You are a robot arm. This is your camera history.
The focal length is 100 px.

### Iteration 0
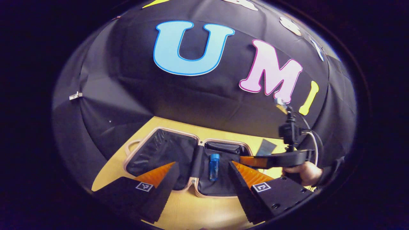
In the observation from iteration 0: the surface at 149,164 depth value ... 29 cm
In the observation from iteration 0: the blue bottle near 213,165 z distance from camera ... 38 cm

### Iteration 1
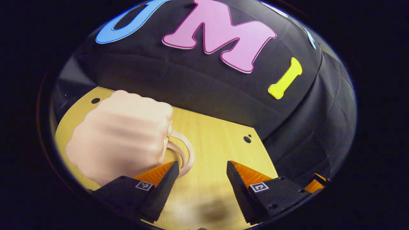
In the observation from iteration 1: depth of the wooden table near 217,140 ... 47 cm
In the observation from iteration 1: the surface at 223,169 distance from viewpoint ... 35 cm
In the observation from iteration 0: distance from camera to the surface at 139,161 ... 28 cm
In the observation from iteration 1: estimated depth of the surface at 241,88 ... 41 cm
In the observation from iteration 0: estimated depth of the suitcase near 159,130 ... 46 cm
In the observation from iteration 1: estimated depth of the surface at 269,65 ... 32 cm
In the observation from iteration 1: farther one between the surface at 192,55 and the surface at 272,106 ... The surface at 272,106
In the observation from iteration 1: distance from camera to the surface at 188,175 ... 28 cm
